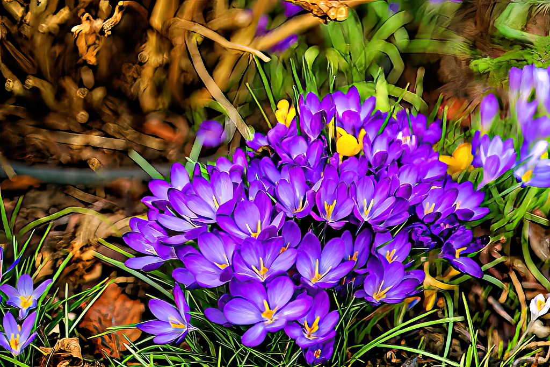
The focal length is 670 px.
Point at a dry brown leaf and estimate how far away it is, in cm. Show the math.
Position in the image: (113, 317)
Edge pixels: (103, 353), (120, 287)
Size in the image = √((120 - 103)² + (353 - 287)²) = 68 px
Actual size ≈ 5.1 cm
Depth = focal length × actual size / size in the image = 670 × 5.1 / 68 = 50.2 cm
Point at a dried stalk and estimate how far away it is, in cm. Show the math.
Position in the image: (215, 88)
Edge pixels: (186, 37), (247, 139)
Size in the image = √((247 - 186)² + (139 - 37)²) = 119 px
Actual size ≈ 9.3 cm
Depth = focal length × actual size / size in the image = 670 × 9.3 / 119 = 52.4 cm
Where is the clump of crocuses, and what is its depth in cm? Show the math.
Position in the image: (294, 191)
Edge pixels: (129, 266), (506, 164)
Size in the image = √((506 - 129)² + (266 - 164)²) = 391 px
Actual size ≈ 26.1 cm
Depth = focal length × actual size / size in the image = 670 × 26.1 / 391 = 44.7 cm
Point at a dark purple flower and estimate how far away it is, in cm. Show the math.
Position in the image: (264, 306)
Edge pixels: (224, 315), (310, 298)
Size in the image = √((310 - 224)² + (315 - 298)²) = 88 px
Actual size ≈ 5.5 cm
Depth = focal length × actual size / size in the image = 670 × 5.5 / 88 = 41.9 cm
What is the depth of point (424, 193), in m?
0.45
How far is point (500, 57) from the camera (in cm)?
52.7
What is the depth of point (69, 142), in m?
0.53
